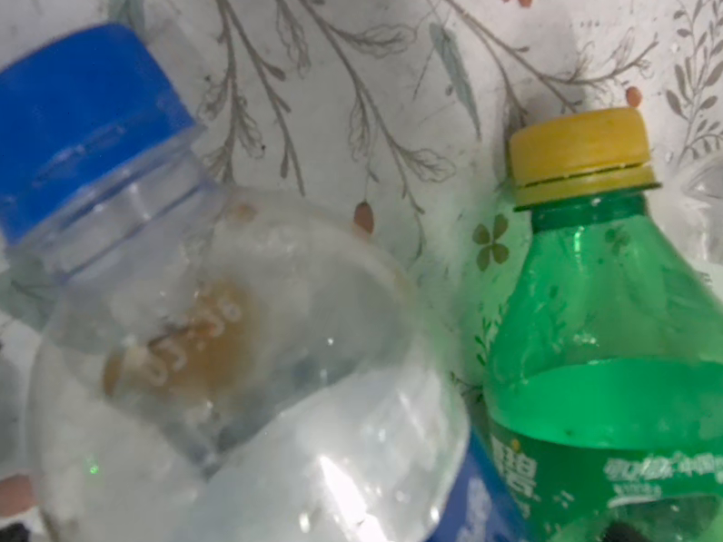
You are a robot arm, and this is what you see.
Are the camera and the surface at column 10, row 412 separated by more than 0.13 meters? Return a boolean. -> false
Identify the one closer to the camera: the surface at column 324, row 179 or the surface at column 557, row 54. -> surface at column 324, row 179
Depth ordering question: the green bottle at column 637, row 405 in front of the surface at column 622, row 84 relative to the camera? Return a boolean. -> true
